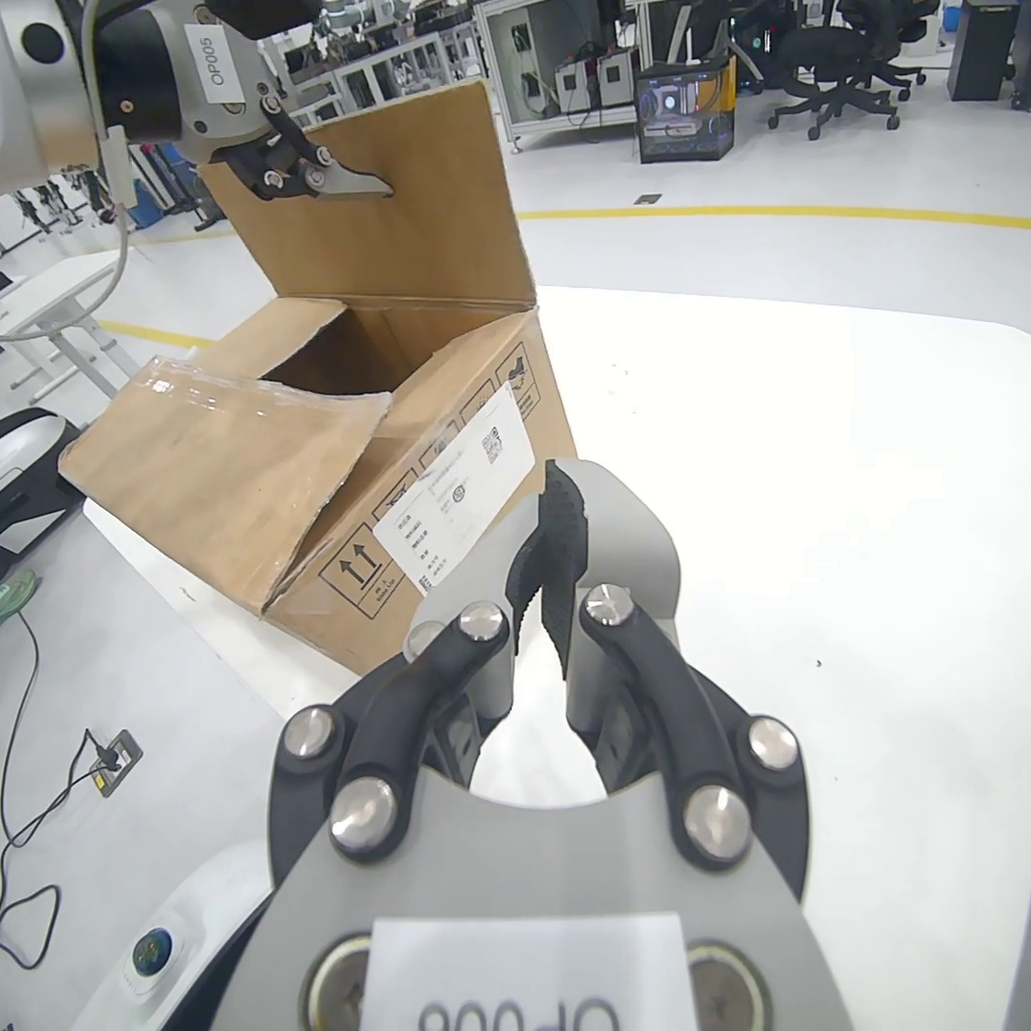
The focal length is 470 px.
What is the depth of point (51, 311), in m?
1.49
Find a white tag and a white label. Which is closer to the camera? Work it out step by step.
White tag: pixel (215, 69), depth ~ 21.1 cm
White label: pixel (461, 490), depth ~ 28.8 cm
Compare the depths: 21.1 < 28.8
Closer to the camera: white tag
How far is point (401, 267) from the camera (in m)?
0.34
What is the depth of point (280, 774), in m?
0.07
